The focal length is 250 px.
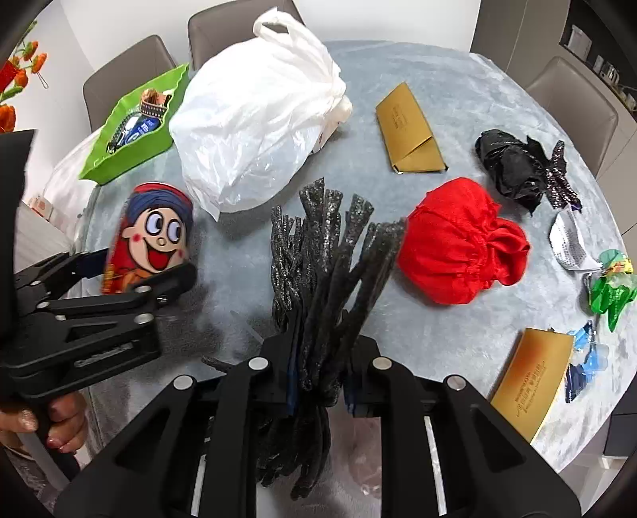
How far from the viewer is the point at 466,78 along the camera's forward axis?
298mm

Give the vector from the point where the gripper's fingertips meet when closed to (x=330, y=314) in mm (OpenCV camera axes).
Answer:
(4, -16, -44)

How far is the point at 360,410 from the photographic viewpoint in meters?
0.07

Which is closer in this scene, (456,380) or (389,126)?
(456,380)

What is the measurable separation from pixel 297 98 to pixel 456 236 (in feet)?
0.45

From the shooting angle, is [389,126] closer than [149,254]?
No

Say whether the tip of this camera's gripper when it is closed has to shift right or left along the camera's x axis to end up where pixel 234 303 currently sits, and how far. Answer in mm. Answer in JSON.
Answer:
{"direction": "left", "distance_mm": 64}

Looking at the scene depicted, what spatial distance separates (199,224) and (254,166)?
98 millimetres

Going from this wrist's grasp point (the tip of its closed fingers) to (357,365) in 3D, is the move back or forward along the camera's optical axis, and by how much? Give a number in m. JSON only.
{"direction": "back", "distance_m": 0.050}

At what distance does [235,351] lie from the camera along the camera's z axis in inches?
6.44

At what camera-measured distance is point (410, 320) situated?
16.3 cm

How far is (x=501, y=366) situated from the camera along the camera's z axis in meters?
0.14

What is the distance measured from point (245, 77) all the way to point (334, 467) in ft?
0.89

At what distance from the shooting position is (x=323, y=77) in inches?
5.95

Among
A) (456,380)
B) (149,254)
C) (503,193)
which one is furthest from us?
(503,193)

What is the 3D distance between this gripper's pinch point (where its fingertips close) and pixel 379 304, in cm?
6.0

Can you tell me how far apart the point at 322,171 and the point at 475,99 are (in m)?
0.30

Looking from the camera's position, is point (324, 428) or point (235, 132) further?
point (235, 132)

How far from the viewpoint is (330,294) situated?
0.284 ft

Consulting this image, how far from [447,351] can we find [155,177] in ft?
1.16

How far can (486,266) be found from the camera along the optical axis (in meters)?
0.12

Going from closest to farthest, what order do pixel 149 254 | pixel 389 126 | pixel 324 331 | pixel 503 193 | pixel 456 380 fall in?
pixel 456 380 → pixel 324 331 → pixel 149 254 → pixel 503 193 → pixel 389 126

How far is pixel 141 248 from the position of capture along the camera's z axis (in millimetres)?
122

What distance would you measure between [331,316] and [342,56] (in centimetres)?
45.2

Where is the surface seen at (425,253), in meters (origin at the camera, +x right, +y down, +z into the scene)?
(0.064, -0.002, 0.134)

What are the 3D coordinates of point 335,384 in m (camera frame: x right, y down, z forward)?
(0.007, 0.050, 0.087)

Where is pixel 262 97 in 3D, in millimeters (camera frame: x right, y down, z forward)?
(-35, -101, 130)
